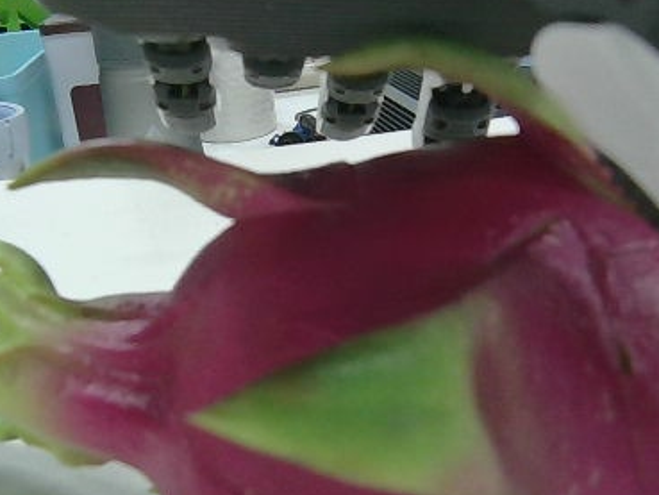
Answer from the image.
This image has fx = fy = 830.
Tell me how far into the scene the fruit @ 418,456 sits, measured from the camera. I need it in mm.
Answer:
About 100 mm.
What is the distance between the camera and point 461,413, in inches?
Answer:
About 4.1 in.
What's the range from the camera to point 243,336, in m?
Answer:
About 0.108 m.
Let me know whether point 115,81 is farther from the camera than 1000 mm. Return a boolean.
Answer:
False
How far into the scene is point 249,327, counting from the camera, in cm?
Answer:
About 10.8 cm.
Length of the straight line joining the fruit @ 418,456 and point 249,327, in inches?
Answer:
About 1.1 in.
